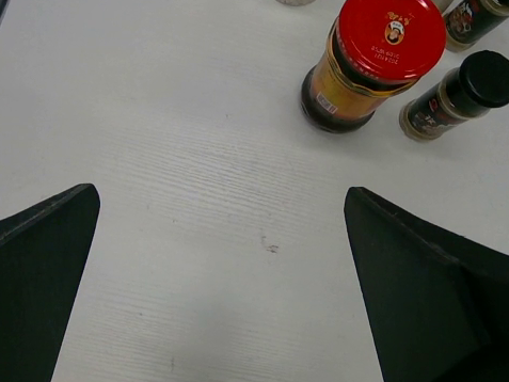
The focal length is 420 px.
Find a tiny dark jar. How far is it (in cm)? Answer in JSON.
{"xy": [483, 85], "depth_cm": 27.1}
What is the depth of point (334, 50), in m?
0.261
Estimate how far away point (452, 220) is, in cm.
35.3
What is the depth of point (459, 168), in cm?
36.3
